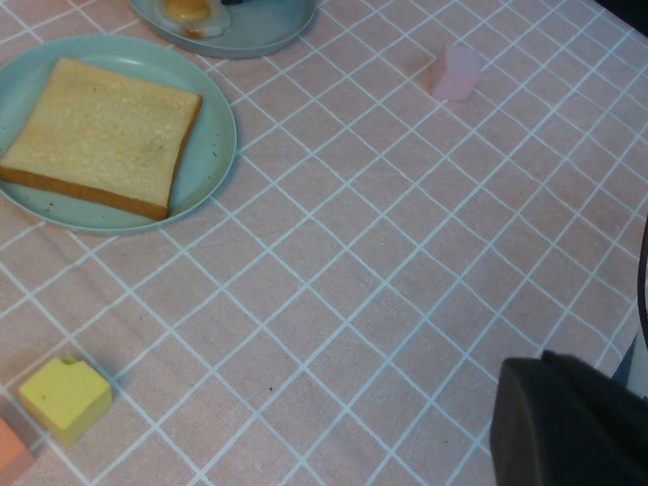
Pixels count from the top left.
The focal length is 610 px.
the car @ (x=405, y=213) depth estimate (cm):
car not visible
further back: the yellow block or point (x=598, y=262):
point (x=598, y=262)
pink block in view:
true
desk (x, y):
(x=339, y=269)
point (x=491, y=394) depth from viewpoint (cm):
48.4
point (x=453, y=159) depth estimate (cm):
62.8
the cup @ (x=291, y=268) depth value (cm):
not found
